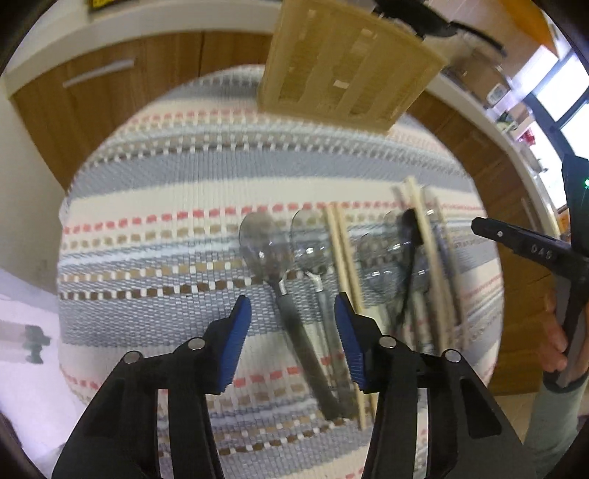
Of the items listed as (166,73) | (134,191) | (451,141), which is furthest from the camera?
(451,141)

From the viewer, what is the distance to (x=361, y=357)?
0.07 meters

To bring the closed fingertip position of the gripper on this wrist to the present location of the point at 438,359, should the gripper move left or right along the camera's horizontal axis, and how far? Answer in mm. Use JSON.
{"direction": "right", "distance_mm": 57}

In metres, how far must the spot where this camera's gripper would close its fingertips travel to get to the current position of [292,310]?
0.03

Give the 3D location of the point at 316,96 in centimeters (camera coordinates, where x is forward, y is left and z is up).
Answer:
(20.4, -2.4, 15.8)

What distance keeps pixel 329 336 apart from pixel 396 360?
0.10 meters

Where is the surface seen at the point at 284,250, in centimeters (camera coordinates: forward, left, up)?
(16.9, 0.7, -0.4)

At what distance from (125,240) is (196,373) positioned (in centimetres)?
12.9

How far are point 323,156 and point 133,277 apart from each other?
0.668 ft

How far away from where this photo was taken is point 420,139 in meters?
0.31

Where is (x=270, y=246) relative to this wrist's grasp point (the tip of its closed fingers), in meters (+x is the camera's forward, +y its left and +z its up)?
(0.031, 0.017, 0.033)

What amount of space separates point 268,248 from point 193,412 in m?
0.12

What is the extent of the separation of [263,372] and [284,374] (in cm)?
1.5

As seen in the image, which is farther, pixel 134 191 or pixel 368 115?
pixel 368 115

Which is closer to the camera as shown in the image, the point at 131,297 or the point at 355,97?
the point at 131,297

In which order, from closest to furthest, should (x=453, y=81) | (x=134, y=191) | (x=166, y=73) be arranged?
(x=134, y=191)
(x=166, y=73)
(x=453, y=81)

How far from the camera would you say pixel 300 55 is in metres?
0.15

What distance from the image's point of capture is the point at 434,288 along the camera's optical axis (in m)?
0.20

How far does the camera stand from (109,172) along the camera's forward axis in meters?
0.15

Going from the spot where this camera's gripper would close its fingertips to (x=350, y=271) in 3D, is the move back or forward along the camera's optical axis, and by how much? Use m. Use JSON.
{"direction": "forward", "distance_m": 0.049}

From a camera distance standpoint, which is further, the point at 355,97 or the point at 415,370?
the point at 355,97

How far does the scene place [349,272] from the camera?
0.589ft

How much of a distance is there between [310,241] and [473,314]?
0.781 feet

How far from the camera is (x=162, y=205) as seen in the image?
6.05 inches

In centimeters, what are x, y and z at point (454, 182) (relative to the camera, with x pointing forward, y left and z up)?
(29.5, -26.3, 10.1)

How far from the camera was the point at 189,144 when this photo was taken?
17.9cm

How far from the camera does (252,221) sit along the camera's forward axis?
0.537 feet
